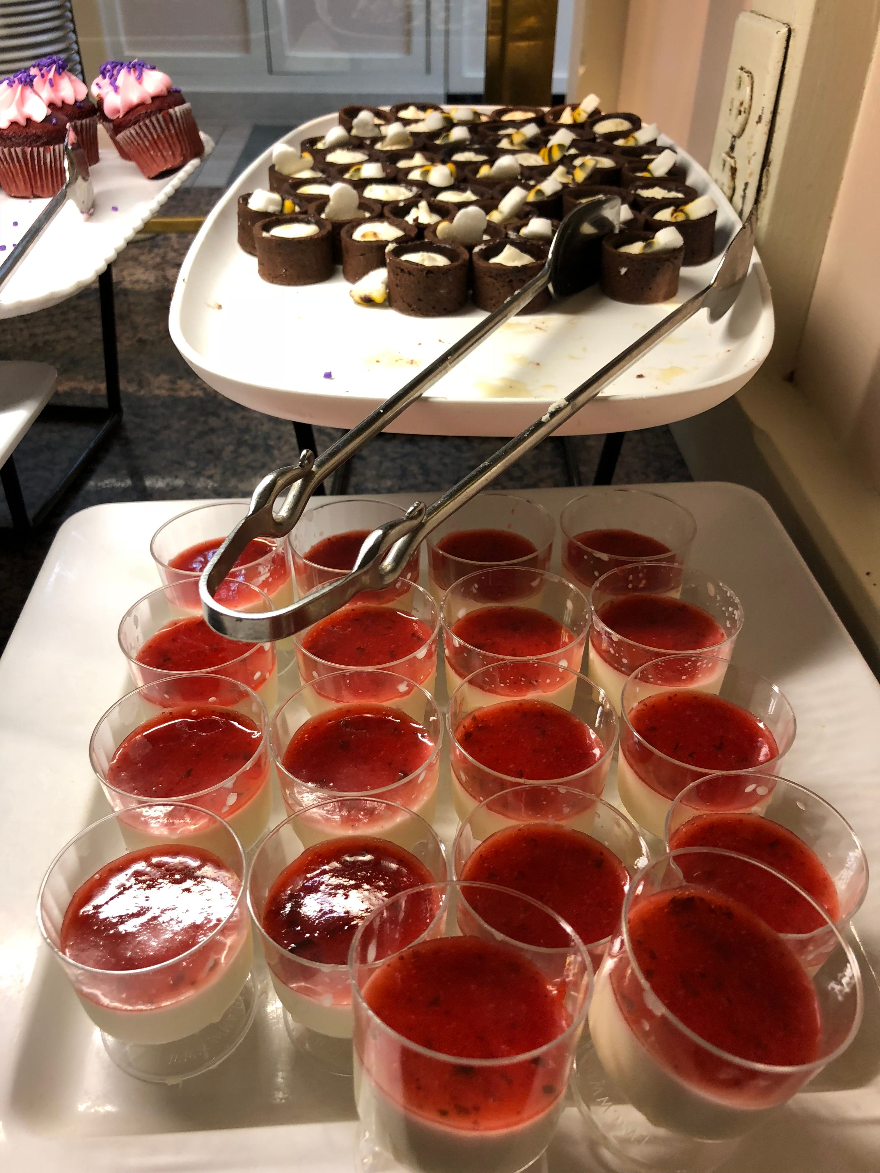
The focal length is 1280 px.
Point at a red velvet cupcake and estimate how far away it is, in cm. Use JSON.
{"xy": [147, 116], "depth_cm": 83.6}
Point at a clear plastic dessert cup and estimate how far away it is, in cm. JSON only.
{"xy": [304, 974], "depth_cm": 36.1}
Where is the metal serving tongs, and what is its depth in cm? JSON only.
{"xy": [424, 520], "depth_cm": 38.8}
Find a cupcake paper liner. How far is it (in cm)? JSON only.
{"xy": [162, 141], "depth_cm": 84.4}
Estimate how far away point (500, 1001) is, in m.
0.34
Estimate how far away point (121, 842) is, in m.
0.40
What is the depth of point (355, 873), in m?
0.39
